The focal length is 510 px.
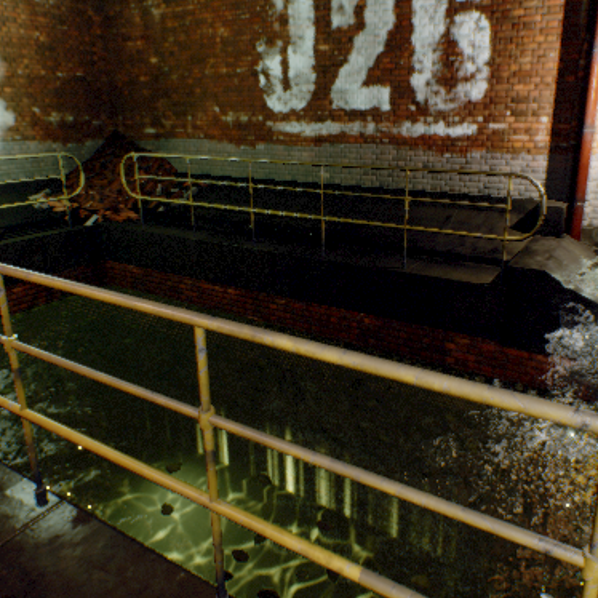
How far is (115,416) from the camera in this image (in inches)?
433

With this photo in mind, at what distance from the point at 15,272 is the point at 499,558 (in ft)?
23.7

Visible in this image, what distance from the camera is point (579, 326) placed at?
545 cm

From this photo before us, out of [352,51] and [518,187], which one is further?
[352,51]

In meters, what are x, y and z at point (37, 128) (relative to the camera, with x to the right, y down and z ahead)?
(-5.33, -3.55, 10.73)

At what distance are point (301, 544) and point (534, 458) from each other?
5.52m

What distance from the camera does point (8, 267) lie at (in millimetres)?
2360

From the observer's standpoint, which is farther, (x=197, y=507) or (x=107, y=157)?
(x=107, y=157)

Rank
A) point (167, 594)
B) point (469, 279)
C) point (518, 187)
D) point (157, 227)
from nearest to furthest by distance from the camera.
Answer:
point (167, 594)
point (469, 279)
point (518, 187)
point (157, 227)

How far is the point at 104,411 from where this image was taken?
1075 cm

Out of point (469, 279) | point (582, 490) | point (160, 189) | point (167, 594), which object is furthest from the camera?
point (160, 189)

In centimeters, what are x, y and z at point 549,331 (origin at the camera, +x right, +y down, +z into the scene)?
(286, 36, 566)

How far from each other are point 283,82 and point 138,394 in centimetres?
840

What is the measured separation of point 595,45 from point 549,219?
7.56 feet

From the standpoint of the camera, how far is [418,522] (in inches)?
303

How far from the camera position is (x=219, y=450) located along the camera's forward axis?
32.3 feet

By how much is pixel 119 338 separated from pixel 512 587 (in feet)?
26.3

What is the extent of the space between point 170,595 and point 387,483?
135cm

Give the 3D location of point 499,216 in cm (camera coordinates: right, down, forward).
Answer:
(309, -128, 755)

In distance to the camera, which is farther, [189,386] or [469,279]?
[189,386]

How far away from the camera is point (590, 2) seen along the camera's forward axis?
6.24 metres

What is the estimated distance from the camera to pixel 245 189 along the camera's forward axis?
10.4 m

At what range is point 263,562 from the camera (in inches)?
331
